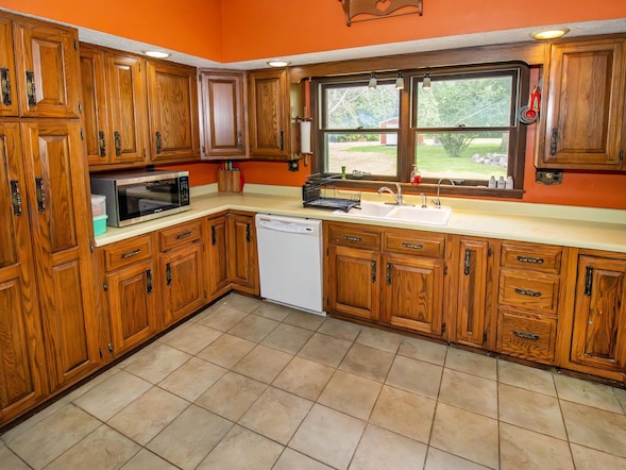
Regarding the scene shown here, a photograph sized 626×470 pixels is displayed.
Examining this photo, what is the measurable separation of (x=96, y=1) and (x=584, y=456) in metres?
3.59

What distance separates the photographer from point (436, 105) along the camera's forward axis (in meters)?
3.36

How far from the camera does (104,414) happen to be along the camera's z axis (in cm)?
231

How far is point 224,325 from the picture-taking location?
10.9 ft

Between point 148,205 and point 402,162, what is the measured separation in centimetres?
212

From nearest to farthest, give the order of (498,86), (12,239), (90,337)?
1. (12,239)
2. (90,337)
3. (498,86)

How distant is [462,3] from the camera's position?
2.54 meters

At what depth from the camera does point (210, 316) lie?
3489 millimetres

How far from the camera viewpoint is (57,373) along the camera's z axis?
2376 mm

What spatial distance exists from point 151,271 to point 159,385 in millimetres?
812

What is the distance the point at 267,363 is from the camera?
2.79 meters

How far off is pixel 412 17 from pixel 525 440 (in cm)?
261

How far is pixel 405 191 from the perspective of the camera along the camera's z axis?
3549mm

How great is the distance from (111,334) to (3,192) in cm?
111

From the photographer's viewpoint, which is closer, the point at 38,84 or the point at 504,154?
the point at 38,84

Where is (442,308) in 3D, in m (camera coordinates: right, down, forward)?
(0.94, 0.53, 2.90)

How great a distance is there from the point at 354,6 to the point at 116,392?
2.99m

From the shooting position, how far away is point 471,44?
2795 mm

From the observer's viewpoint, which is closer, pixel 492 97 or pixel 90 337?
pixel 90 337

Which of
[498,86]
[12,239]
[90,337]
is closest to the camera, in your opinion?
[12,239]

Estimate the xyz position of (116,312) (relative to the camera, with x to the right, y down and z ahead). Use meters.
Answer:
(-1.30, 0.51, 2.71)

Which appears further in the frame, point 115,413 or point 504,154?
point 504,154

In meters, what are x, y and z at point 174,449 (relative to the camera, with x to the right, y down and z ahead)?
(-0.69, 1.08, 2.05)
